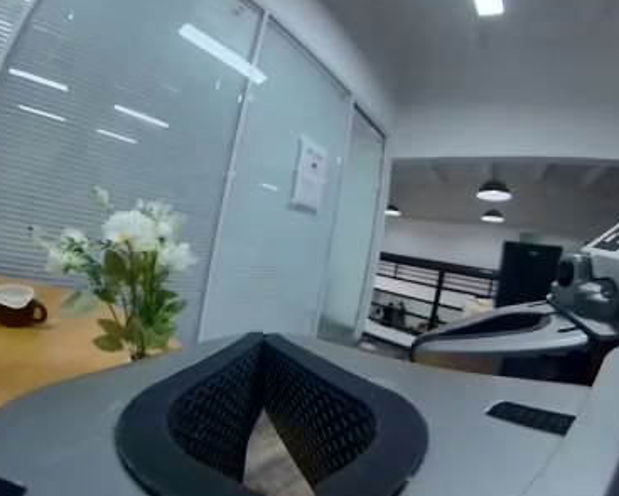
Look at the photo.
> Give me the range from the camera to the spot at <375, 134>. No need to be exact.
262 centimeters.
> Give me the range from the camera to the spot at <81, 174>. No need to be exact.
67 centimeters.
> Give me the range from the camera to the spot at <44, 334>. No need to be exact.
35 centimeters.
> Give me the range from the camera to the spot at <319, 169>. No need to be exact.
184 centimeters.
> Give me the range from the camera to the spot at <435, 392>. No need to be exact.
7 centimeters.
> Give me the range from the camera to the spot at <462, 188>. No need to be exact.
549 centimeters.
